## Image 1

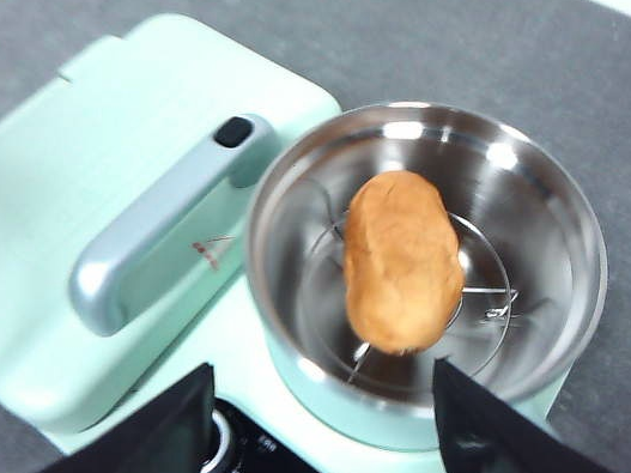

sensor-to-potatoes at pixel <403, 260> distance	0.234 m
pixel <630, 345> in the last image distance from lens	0.354 m
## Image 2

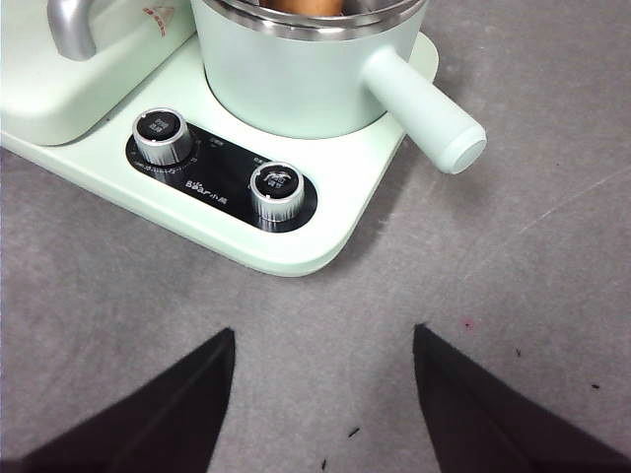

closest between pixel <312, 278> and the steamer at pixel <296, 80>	The steamer at pixel <296, 80>
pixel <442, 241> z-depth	0.344 m
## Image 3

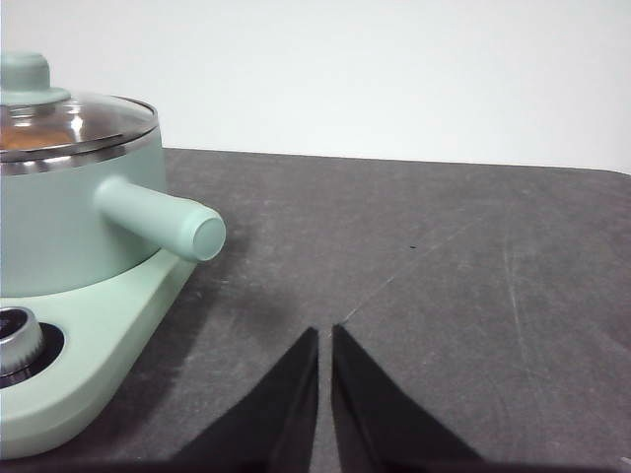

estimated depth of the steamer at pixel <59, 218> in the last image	0.262 m
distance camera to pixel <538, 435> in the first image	0.086 m
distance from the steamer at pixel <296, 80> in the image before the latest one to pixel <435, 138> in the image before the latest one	0.091 m
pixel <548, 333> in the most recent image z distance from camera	0.345 m
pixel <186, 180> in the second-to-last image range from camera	0.287 m
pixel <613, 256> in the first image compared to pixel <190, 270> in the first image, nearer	Pixel <190, 270> in the first image
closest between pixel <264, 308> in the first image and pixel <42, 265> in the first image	Pixel <264, 308> in the first image
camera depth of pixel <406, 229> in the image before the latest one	0.348 m
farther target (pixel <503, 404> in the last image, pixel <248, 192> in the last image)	Pixel <248, 192> in the last image
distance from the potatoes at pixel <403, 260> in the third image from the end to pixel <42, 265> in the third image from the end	0.190 m
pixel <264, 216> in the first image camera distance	0.251 m
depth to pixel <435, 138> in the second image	0.242 m
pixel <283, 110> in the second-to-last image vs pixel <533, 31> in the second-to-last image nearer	Pixel <283, 110> in the second-to-last image
